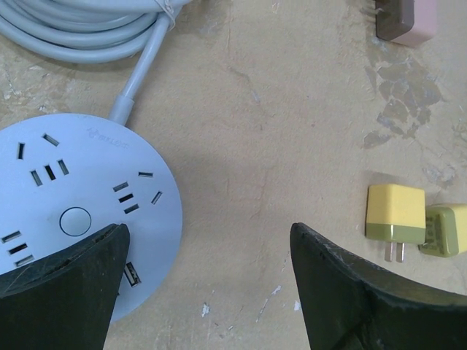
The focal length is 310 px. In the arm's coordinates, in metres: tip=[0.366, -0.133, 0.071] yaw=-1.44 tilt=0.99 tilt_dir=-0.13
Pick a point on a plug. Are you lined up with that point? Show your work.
Plug: at (396, 200)
Where the gripper would land, going straight down: (179, 226)
Error right in the picture ≈ 0.165 m
Error up in the picture ≈ 0.019 m
Picture right, in the arm's axes = (cos(yaw), sin(yaw)) = (cos(-1.44), sin(-1.44)) = (0.130, -0.991)
Picture up, in the arm's axes = (-sin(yaw), cos(yaw)) = (0.991, 0.130)
Move = error right × picture right + error up × picture up = 0.165 × (0.130, -0.991) + 0.019 × (0.991, 0.130) = (0.040, -0.161) m
New position = tip + move = (0.366, -0.133) + (0.040, -0.161) = (0.406, -0.294) m
Distance to move = √(0.040² + (-0.161)²) = 0.166 m
Lined up (within 0.02 m)? 0.166 ≥ 0.02, so no
